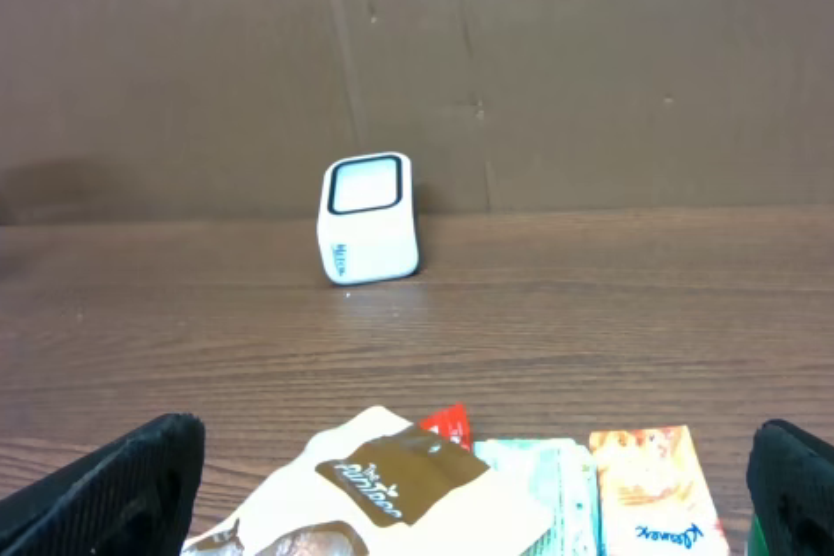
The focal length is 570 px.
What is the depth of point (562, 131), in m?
0.59
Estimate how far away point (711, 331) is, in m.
0.41
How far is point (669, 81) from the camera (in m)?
0.54
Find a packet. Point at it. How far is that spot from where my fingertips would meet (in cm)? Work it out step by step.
Where the fingertips would meet: at (477, 446), depth ≈ 9.5 cm
Packet: at (657, 505), depth ≈ 25.8 cm
Forward = object depth - fingertip depth = 25.8 - 9.5 = 16.3 cm
Right of the fingertips ≈ 8.1 cm
Down from the fingertips ≈ 8.8 cm
Distance = sqrt(forward^2 + right^2 + down^2) = sqrt(16.3^2 + 8.1^2 + 8.8^2) = 20.2 cm
